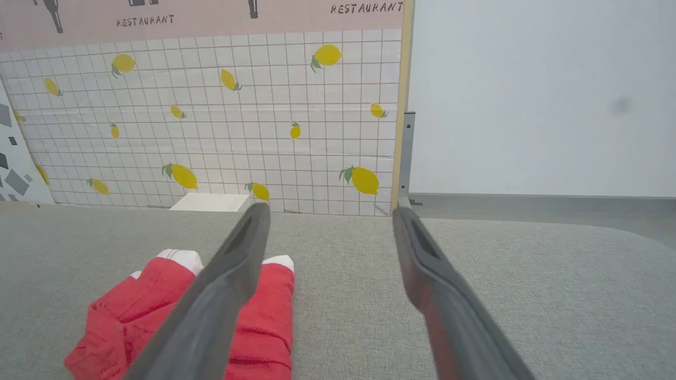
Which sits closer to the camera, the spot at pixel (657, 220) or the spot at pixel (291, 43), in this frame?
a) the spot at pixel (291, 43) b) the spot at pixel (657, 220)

a) the spot at pixel (291, 43)

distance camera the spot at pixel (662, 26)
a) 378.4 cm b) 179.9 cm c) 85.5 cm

c) 85.5 cm

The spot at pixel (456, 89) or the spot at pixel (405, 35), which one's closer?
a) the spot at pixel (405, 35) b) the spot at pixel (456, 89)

a) the spot at pixel (405, 35)

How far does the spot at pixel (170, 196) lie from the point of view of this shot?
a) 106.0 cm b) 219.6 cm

a) 106.0 cm

